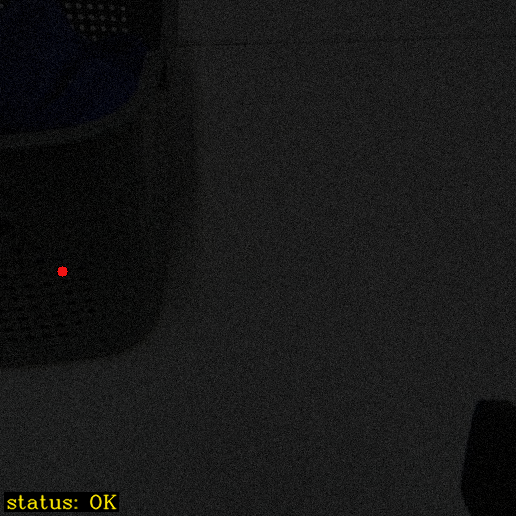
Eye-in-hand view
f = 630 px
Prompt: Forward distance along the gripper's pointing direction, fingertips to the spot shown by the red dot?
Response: 9.1 in.

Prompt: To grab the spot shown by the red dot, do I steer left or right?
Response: Left.

